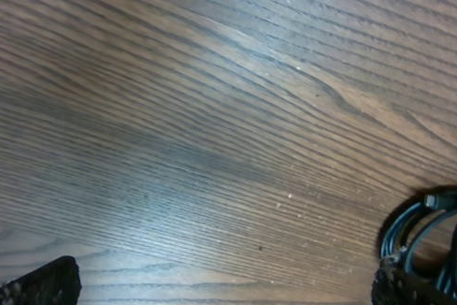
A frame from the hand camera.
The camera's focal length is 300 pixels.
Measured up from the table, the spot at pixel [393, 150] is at 0.0 cm.
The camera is 18.4 cm above the table.
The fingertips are 11.1 cm off the table.
